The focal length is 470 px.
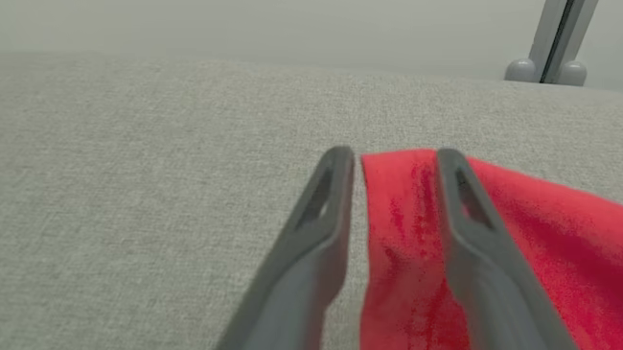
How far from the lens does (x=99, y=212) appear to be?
240 millimetres

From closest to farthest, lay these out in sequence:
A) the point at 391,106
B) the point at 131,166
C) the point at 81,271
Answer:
the point at 81,271, the point at 131,166, the point at 391,106

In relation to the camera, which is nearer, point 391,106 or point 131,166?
point 131,166

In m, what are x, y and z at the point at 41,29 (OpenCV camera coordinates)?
(-0.349, -0.194, 0.678)

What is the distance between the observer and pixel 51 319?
0.198 m

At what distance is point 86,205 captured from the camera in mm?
243

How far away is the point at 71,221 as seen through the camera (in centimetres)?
23.6

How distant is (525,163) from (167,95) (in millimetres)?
228

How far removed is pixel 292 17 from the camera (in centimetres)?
60.9

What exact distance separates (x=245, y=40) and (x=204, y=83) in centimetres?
33.1

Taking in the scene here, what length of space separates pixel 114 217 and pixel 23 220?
1.55 inches

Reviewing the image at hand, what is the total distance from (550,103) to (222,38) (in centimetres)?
46.2

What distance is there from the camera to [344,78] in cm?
34.2

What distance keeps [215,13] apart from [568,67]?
487 millimetres

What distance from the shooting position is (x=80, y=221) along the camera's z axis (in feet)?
0.777

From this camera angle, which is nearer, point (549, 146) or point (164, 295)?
point (164, 295)

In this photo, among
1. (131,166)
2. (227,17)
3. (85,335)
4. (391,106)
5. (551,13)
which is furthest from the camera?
(227,17)

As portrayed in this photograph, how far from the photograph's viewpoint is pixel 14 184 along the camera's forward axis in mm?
260

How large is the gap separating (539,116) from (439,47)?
0.343 m

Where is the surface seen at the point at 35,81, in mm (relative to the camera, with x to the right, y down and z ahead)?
(-182, -64, 352)

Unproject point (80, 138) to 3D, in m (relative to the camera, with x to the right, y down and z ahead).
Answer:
(-0.124, -0.021, 0.287)

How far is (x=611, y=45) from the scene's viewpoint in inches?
22.67

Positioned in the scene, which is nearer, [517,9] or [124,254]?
[124,254]
